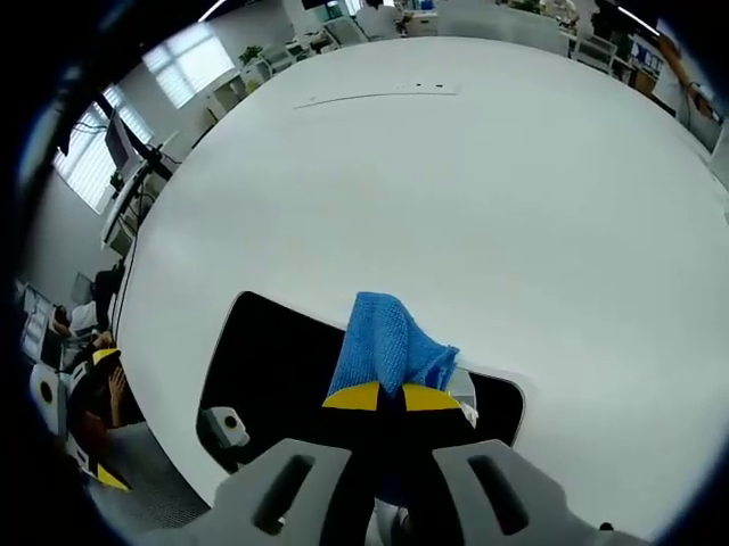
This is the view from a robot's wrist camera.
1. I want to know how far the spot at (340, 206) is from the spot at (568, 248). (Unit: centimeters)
19.8 centimeters
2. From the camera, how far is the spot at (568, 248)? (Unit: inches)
5.5 inches
